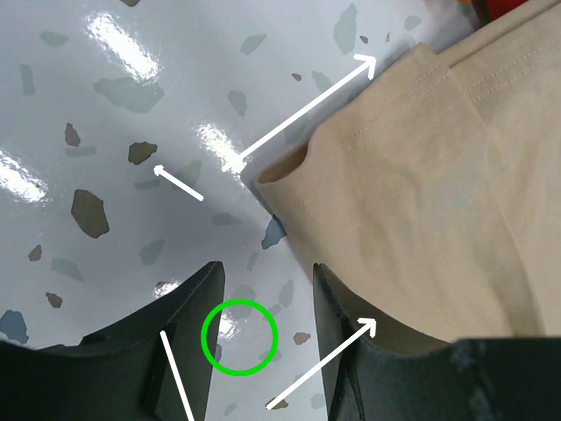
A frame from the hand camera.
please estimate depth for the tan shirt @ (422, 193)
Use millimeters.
about 201 millimeters
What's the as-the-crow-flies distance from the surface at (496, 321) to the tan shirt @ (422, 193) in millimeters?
about 153 millimeters
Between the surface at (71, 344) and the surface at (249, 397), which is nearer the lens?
the surface at (71, 344)
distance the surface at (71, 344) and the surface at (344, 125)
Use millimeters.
about 164 millimeters
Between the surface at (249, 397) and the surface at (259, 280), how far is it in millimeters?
about 73 millimeters
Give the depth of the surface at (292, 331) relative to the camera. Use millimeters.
about 196 millimeters
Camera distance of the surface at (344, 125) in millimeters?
about 174 millimeters
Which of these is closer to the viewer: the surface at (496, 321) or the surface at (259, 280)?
the surface at (259, 280)
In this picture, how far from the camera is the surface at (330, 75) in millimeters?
about 169 millimeters
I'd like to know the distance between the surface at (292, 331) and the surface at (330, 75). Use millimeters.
about 139 millimeters
